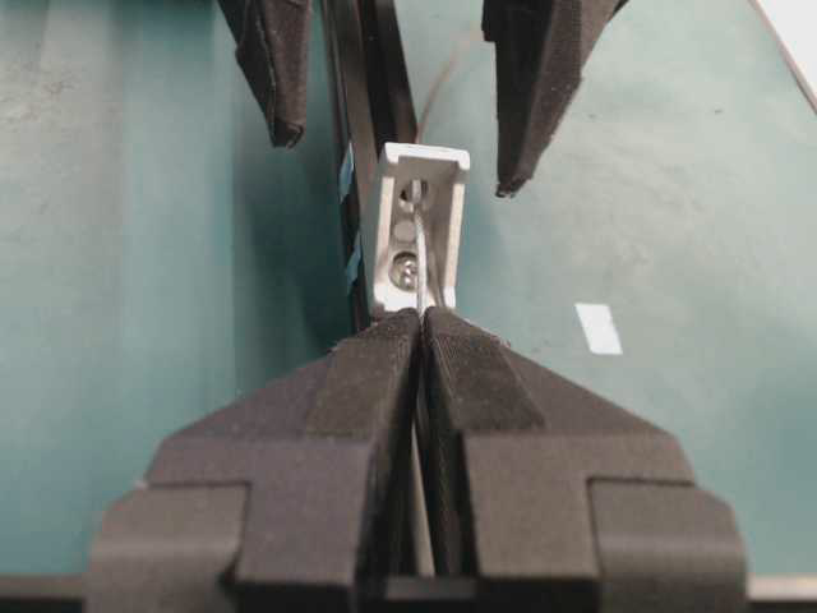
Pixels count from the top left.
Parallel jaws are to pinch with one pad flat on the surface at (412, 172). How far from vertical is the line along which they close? 84 degrees
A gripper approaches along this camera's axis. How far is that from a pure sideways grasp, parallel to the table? 52 degrees
